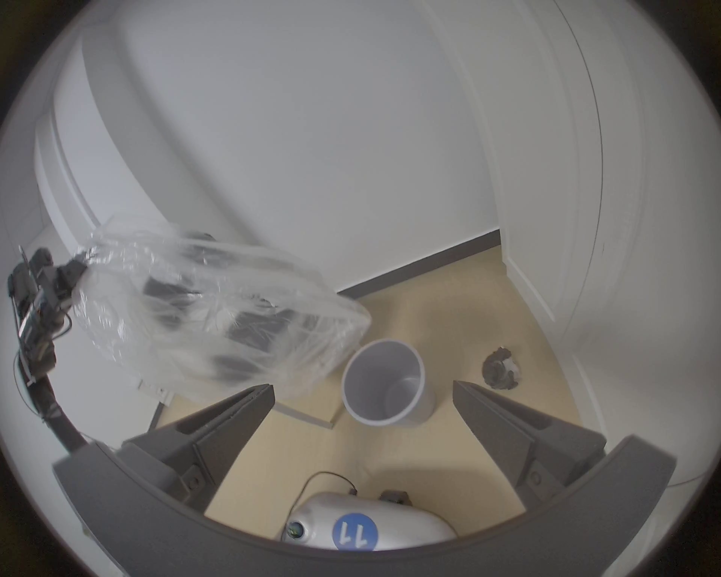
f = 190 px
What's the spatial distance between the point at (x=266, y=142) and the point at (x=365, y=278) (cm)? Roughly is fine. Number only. 78
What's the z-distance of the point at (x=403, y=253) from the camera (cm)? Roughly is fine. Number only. 92
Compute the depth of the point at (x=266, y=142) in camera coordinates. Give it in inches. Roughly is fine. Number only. 24
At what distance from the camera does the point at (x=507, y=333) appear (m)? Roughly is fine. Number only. 0.57
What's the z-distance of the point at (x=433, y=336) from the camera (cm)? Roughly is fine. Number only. 72
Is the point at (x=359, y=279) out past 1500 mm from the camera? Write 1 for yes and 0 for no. 0
